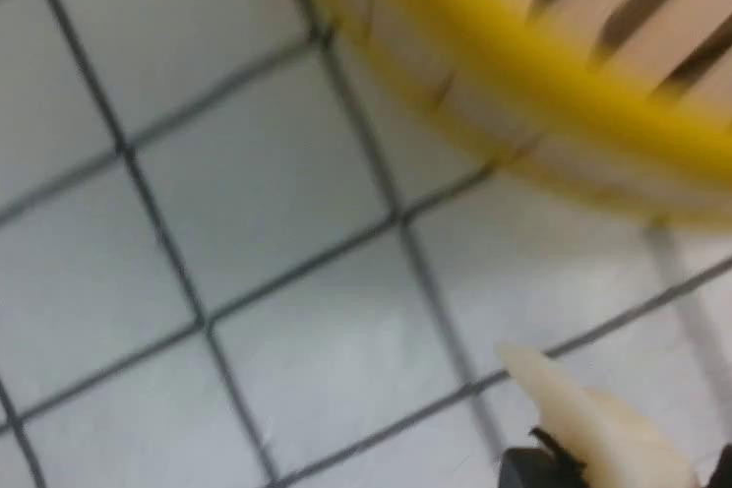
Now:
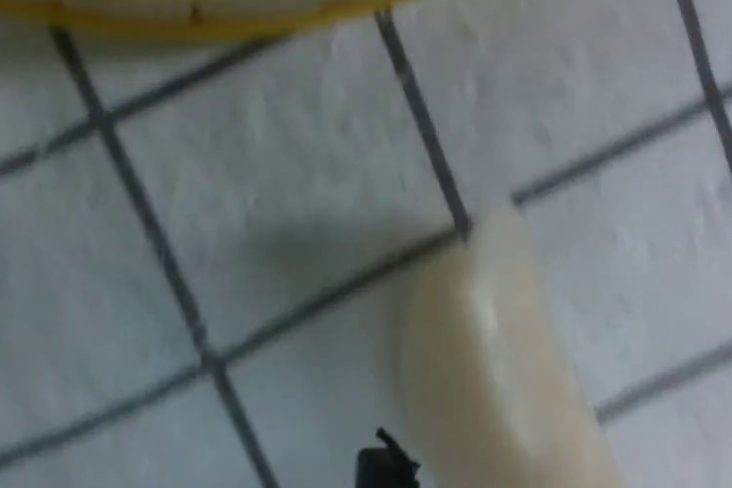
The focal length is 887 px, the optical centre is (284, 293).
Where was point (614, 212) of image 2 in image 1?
out of view
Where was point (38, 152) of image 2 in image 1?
[630, 315]
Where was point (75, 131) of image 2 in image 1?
[656, 293]
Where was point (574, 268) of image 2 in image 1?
out of view
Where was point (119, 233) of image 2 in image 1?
[696, 377]
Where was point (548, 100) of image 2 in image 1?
out of view
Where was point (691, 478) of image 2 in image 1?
out of view
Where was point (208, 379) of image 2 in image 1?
out of view
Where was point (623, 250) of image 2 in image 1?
out of view
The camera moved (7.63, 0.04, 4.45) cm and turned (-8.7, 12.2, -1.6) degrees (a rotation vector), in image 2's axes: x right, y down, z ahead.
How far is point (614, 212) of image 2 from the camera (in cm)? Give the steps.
Same point in image 1: out of view, so can't triangulate
Depth ≈ 17.7 cm
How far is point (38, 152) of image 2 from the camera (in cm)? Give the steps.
Same point in image 1: (630, 315)
Lens distortion: small
Without the rotation = (630, 315) rotated by (8.7, -12.2, 1.6) degrees = (429, 188)
Disparity in x = 429 - 38 = 391 px
Pixels from centre = 429 - 284 = 145 px
Depth = (focal length · move right - pixels from centre · move ahead) / disparity = (887 · 7.63 - 145 · 4.45) / 391 = (6767.81 - 645.25) / 391 = 6122.56 / 391 = 15.7 cm
